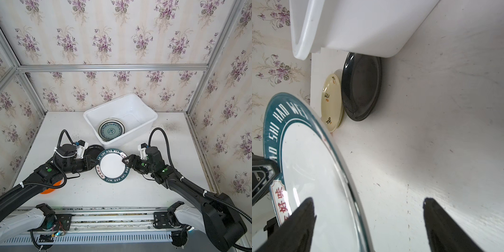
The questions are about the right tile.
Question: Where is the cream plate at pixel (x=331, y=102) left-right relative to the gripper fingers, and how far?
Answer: 10.2 cm left

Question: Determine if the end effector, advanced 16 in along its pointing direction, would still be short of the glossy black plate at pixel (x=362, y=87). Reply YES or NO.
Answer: NO

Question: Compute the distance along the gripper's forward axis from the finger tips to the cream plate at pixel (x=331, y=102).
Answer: approx. 38.2 cm

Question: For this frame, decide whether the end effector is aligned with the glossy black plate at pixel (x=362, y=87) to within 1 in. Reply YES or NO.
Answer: YES

